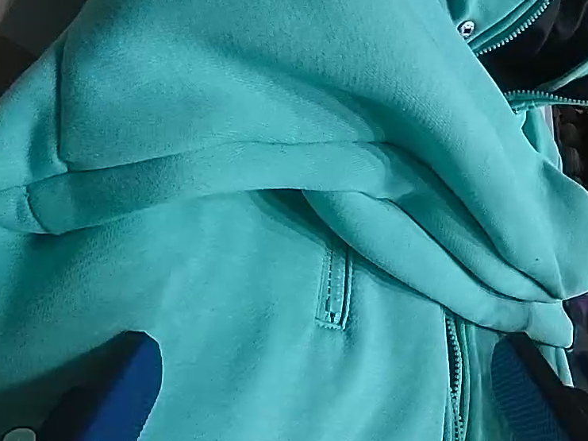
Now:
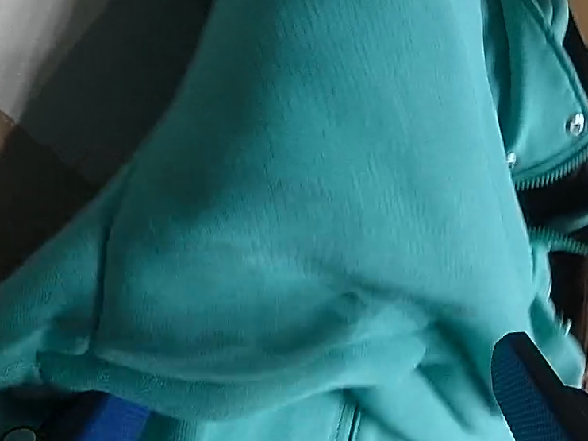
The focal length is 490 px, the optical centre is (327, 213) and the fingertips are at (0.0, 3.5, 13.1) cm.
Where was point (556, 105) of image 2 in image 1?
out of view
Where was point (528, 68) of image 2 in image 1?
out of view
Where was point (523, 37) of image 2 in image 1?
out of view
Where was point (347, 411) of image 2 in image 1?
[336, 253]
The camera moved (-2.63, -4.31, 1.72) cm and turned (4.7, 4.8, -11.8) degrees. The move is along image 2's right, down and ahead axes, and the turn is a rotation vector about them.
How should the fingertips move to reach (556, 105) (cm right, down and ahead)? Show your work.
In image 1: out of view, so can't triangulate
Depth ~ 25.5 cm
Right of the camera ~ 13.2 cm
Down from the camera ~ -6.2 cm
Offset = (right, down, depth) - fingertips = (13.2, -6.2, 25.5) - (0.0, 3.5, 13.1) = (13.2, -9.7, 12.4) cm
Between the fingers? no
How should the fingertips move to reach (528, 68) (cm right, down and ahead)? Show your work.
In image 1: out of view, so can't triangulate
Depth ~ 24.7 cm
Right of the camera ~ 11.2 cm
Down from the camera ~ -8.0 cm
Offset = (right, down, depth) - fingertips = (11.2, -8.0, 24.7) - (0.0, 3.5, 13.1) = (11.2, -11.5, 11.6) cm
Between the fingers? no
